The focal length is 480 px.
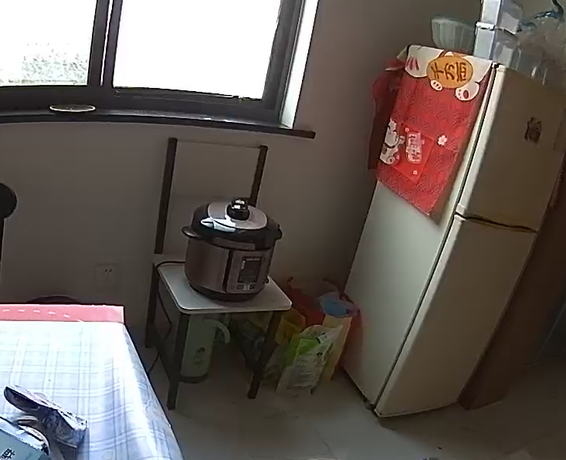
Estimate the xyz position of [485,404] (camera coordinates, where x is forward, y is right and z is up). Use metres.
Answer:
(2.013, 0.992, -0.772)

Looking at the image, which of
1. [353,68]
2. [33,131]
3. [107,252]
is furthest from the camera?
[353,68]

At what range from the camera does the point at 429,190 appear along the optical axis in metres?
1.572

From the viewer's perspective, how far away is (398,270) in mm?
1726

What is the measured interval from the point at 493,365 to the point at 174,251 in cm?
142.6

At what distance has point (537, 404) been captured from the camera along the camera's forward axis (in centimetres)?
215.0

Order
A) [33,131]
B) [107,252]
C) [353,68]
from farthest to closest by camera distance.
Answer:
[353,68], [107,252], [33,131]

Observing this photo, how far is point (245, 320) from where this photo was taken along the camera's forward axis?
73.44 inches

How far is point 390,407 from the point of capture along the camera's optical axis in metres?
1.736

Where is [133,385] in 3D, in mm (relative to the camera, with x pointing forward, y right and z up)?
(605, -205, -211)

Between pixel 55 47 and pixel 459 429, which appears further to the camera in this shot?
pixel 459 429

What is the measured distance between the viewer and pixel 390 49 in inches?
71.23

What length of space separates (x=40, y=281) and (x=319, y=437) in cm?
117.1

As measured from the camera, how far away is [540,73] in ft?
4.767

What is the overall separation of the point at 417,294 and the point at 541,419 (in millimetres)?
1173

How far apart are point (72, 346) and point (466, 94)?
4.463ft

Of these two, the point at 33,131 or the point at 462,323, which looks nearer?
the point at 33,131

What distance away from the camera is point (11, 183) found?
1.371 m

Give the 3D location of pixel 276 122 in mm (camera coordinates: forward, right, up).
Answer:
(1850, -16, 427)

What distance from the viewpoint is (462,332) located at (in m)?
1.720

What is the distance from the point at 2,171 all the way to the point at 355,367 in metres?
1.536

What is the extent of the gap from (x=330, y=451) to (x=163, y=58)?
1.530 m

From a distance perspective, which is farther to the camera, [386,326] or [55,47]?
[386,326]
